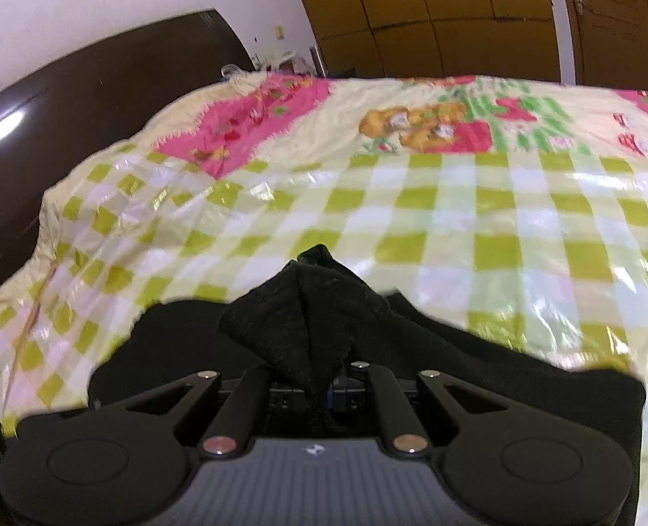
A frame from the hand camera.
<question>Tell me the distance from the viewpoint to the spot at pixel (67, 175). Give it in cm. Answer in JSON.</question>
<answer>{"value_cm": 69.6}</answer>
<question>Tell me the distance from the viewpoint to the dark wooden headboard at (80, 112). Give it in cm. Answer in JSON.</question>
<answer>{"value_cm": 71.6}</answer>
<question>Tell me the distance from the viewpoint to the spot at pixel (90, 348). Give it in cm. Answer in JSON.</question>
<answer>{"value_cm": 39.7}</answer>
<question>Tell me the distance from the viewpoint to the spot at pixel (240, 47). Give it in cm. Answer in JSON.</question>
<answer>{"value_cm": 126.3}</answer>
<question>Tell me the distance from the viewpoint to the spot at pixel (569, 230). Give it in cm. Answer in JSON.</question>
<answer>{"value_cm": 30.2}</answer>
<question>Tell me the distance from the viewpoint to the spot at pixel (449, 124). Give it in cm. Answer in JSON.</question>
<answer>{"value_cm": 61.1}</answer>
<question>Which one is deeper in the image, the spot at pixel (477, 352) or the spot at pixel (379, 80)? Answer in JSON.</question>
<answer>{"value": "spot at pixel (379, 80)"}</answer>
<question>Between the dark wooden headboard at (80, 112) and the spot at pixel (240, 47), how far is it? Give it in cm. Answer in JSON.</question>
<answer>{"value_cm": 85.7}</answer>
